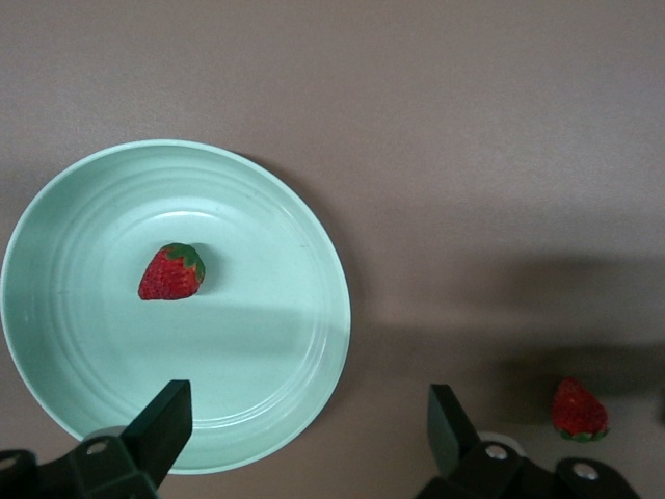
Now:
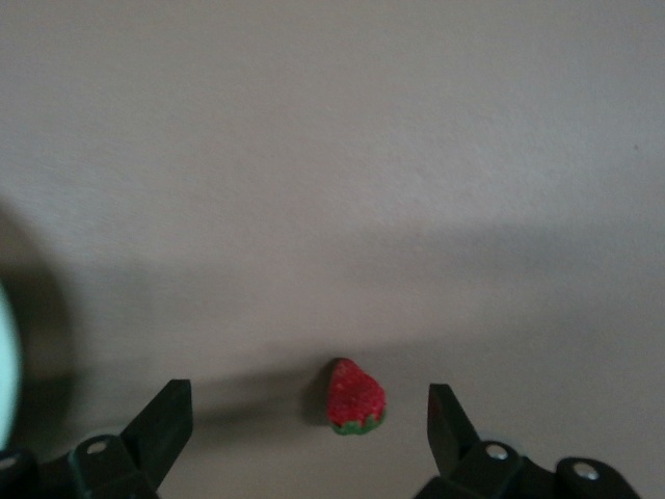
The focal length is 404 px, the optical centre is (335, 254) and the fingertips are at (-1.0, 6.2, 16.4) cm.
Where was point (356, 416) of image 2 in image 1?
[588, 429]
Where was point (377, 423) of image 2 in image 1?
[603, 436]
